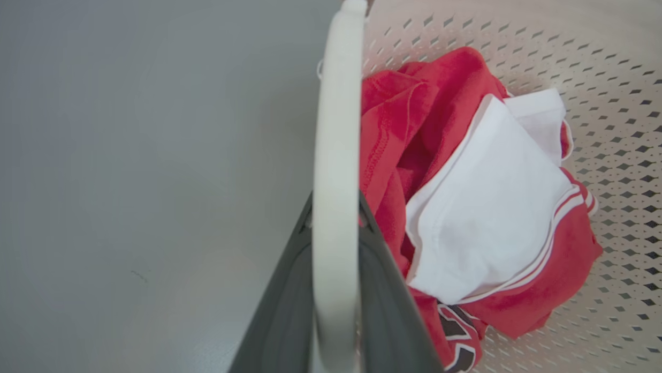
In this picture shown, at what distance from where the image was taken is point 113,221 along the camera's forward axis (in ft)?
0.600

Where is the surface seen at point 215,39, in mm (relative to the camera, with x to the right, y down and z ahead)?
(-93, -118, 202)

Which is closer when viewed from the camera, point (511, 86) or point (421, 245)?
point (421, 245)

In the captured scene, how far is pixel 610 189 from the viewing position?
0.676 ft

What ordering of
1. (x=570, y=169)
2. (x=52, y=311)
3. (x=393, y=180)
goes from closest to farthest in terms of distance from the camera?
(x=393, y=180) < (x=52, y=311) < (x=570, y=169)

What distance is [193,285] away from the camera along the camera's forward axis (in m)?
0.192

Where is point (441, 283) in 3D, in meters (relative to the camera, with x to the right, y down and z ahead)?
(0.058, 0.051, 0.138)

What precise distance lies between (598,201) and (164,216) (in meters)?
0.349

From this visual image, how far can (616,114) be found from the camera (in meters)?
0.191

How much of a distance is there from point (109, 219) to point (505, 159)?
26.3 cm

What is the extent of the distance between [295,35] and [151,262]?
0.694 feet

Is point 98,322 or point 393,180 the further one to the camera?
point 98,322

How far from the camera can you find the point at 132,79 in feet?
0.620

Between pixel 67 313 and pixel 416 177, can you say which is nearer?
pixel 416 177

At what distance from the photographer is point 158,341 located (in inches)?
7.30

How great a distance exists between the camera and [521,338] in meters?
0.194

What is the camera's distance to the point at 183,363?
0.618ft

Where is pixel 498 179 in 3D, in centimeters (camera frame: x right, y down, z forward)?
(9.2, -0.4, 14.4)

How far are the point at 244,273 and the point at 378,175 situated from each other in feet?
0.463

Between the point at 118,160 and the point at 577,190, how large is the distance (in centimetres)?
32.4

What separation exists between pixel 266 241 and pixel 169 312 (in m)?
0.086

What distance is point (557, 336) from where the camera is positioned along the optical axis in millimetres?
194

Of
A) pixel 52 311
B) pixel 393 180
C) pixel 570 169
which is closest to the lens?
pixel 393 180
